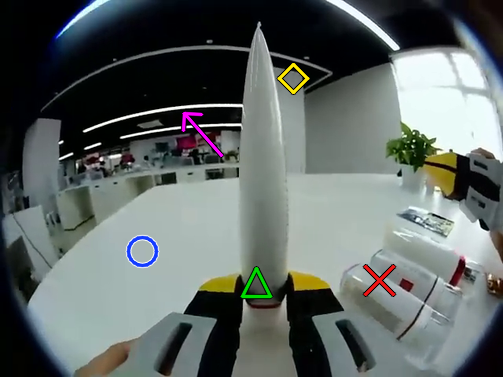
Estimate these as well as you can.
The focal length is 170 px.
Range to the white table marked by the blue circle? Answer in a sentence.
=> The camera is 19.8 centimeters from the white table marked by the blue circle.
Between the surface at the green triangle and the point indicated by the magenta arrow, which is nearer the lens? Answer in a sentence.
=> The surface at the green triangle is closer.
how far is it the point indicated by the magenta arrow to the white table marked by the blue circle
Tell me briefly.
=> ~529.2 centimeters
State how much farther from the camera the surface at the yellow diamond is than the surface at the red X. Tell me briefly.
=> 240.5 centimeters, approximately.
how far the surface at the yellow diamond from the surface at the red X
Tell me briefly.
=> Best guess: 340.6 centimeters.
